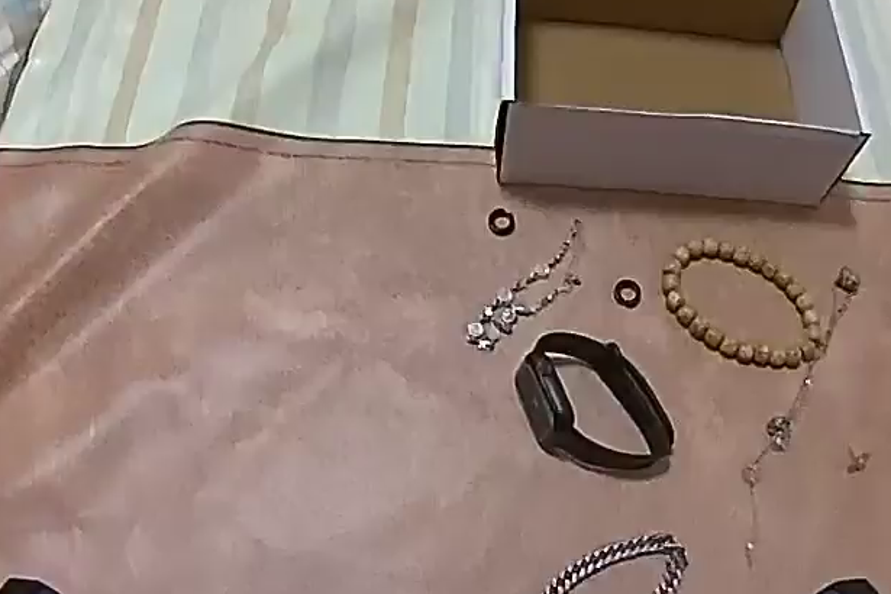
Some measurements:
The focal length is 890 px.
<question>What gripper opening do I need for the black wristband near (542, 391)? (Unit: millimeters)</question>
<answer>About 59 mm</answer>
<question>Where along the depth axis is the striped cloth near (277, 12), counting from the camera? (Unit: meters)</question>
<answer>About 0.506 m</answer>
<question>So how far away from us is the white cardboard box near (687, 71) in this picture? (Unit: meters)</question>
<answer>About 0.488 m</answer>
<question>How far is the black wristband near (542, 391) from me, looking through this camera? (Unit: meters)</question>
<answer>About 0.410 m</answer>
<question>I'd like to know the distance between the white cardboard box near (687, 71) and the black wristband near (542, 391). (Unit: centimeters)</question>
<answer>About 21.8 cm</answer>
